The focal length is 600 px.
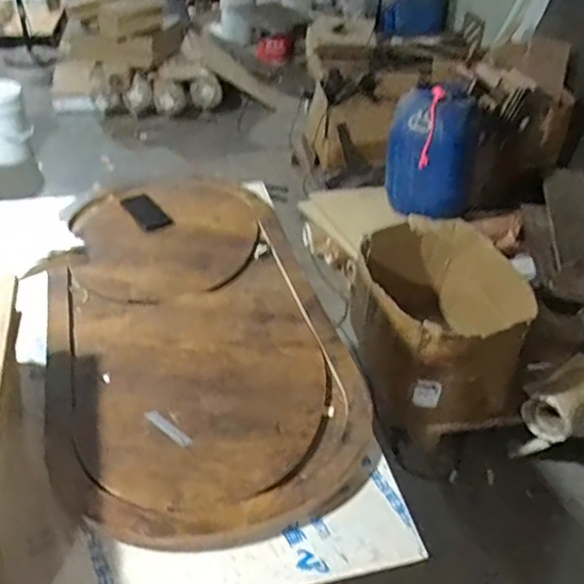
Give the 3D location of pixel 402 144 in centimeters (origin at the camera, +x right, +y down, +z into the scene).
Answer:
(44.2, -59.1, 239.4)

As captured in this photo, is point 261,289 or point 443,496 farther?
point 443,496

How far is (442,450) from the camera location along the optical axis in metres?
2.11

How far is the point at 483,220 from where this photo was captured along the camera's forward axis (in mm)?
2673

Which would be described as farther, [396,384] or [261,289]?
[396,384]

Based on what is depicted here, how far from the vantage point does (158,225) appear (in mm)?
1471

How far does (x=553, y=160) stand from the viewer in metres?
2.45

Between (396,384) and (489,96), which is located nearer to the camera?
(396,384)

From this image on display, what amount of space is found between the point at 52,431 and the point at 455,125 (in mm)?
2019

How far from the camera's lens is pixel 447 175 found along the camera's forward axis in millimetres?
2389

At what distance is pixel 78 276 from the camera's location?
1.32 metres

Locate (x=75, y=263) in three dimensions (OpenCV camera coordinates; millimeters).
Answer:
(-493, -64, 1358)

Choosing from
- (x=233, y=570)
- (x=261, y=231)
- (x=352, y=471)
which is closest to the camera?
(x=233, y=570)

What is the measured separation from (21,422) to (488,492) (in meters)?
1.65

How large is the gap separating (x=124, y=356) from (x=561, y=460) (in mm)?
1633

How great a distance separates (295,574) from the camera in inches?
33.11

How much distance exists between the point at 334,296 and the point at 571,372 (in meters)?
1.01

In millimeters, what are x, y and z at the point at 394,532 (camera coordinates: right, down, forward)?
(156, 364, 906)

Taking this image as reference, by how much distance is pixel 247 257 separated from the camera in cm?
141.2

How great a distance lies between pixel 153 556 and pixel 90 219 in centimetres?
89.7

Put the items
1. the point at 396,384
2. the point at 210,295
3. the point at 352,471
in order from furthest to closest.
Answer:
the point at 396,384
the point at 210,295
the point at 352,471

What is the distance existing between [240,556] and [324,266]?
1933mm

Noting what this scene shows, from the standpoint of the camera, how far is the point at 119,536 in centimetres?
86.3
